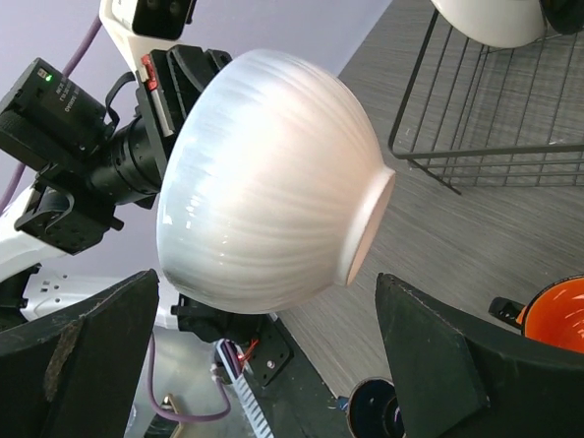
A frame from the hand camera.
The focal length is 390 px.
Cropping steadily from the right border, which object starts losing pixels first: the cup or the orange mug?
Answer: the orange mug
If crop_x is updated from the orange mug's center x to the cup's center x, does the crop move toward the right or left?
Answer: left
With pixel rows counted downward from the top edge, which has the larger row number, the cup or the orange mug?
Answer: the cup
